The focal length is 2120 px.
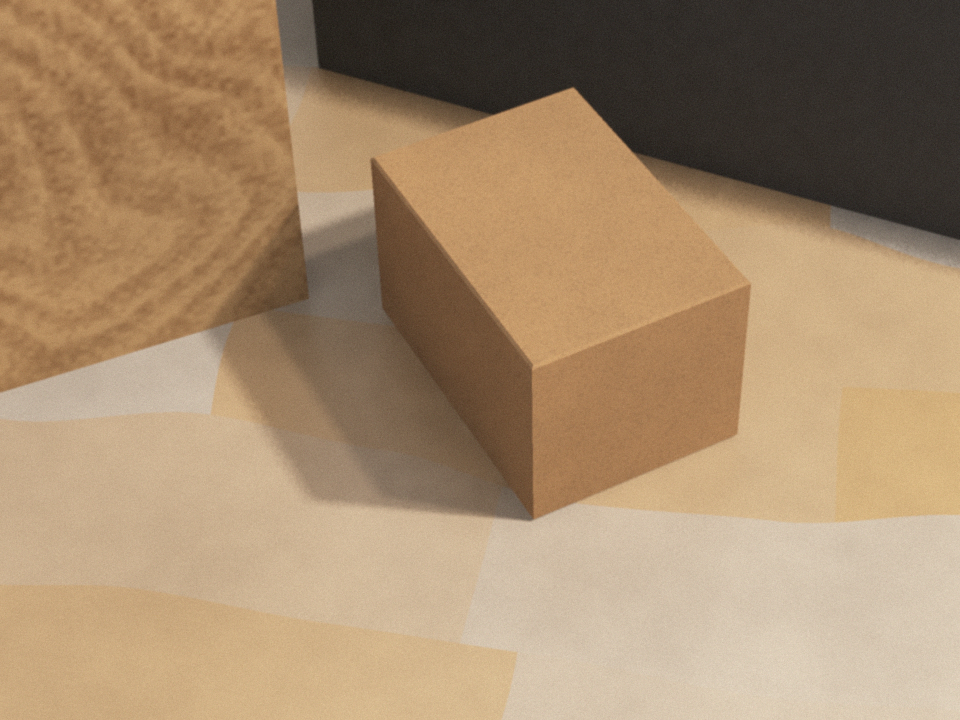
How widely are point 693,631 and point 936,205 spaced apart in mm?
170

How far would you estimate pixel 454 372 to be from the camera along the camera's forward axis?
0.578 meters

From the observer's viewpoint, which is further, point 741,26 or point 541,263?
point 741,26

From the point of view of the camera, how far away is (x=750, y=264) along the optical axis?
2.067 feet

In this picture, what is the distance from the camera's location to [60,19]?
0.526 meters

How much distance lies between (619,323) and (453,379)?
0.222 ft

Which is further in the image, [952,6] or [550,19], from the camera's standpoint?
[550,19]

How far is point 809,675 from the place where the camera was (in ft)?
1.722

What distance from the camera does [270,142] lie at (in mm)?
579

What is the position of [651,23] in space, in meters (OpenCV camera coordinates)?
(0.051, -0.100, 0.630)

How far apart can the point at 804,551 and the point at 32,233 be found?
221 mm

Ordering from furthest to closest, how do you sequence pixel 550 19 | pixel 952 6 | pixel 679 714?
pixel 550 19, pixel 952 6, pixel 679 714

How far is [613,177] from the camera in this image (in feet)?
1.870

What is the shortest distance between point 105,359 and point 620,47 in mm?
180

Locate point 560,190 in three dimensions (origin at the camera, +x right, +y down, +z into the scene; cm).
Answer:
(2.2, -4.5, 56.7)

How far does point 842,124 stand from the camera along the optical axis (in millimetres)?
625

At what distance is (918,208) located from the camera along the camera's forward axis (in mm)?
634
